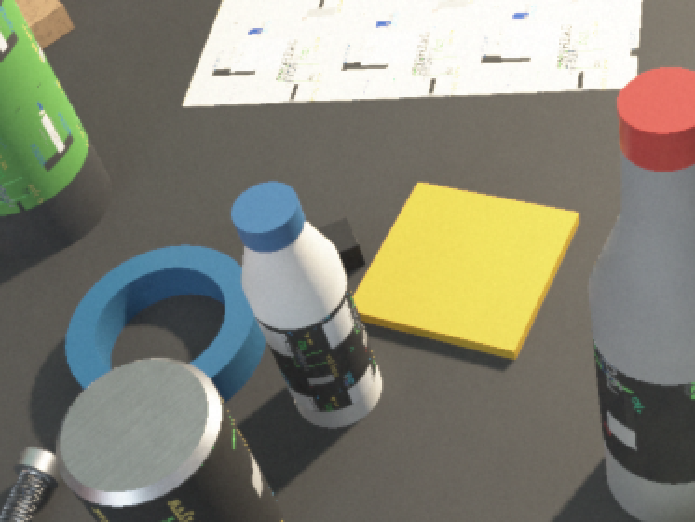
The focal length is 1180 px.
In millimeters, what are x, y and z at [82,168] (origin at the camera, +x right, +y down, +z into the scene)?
(-161, -56, 723)

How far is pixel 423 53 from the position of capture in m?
0.781

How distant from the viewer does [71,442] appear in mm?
495

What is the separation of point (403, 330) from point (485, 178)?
0.117m

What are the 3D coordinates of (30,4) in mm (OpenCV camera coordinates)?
(-233, -188, 882)

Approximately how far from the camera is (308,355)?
0.557 metres

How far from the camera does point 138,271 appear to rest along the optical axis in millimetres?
675

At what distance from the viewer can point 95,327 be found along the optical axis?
2.149 feet

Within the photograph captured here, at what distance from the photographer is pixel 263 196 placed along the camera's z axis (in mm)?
519

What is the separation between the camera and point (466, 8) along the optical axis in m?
0.801

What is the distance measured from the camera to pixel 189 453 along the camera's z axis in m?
0.478

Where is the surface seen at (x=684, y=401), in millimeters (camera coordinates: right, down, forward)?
(130, 54, 450)

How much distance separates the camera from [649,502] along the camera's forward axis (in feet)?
1.691
